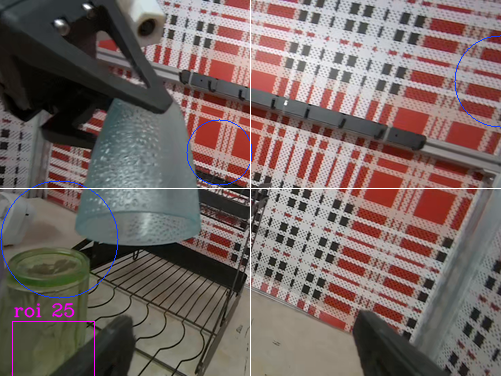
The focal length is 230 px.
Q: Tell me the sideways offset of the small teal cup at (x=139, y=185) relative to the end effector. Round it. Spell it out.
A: Six centimetres to the left.
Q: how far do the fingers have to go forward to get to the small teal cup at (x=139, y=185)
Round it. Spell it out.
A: Six centimetres.
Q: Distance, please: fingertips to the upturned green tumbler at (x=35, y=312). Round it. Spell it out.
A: Twenty centimetres.
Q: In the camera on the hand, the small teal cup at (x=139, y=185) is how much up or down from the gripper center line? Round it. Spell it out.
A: Four centimetres up.
